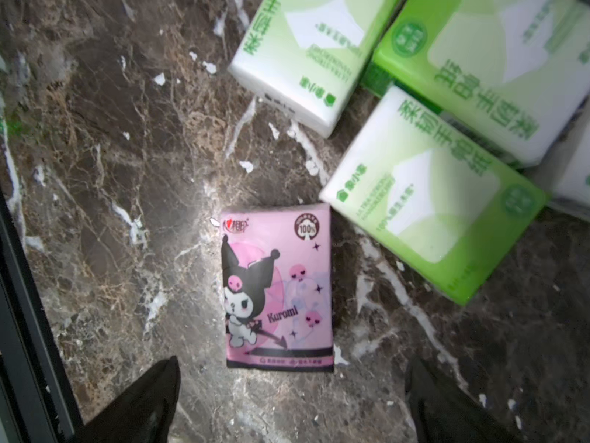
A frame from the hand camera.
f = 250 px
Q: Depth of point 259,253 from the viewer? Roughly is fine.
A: about 0.11 m
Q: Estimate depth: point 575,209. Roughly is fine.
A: about 0.10 m
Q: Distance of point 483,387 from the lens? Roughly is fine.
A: about 0.13 m
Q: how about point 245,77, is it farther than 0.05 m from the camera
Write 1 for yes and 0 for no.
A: 1
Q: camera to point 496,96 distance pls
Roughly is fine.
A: about 0.09 m
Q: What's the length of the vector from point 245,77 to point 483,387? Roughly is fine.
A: about 0.18 m
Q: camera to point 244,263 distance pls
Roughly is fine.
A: about 0.11 m
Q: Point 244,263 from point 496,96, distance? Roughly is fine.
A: about 0.12 m
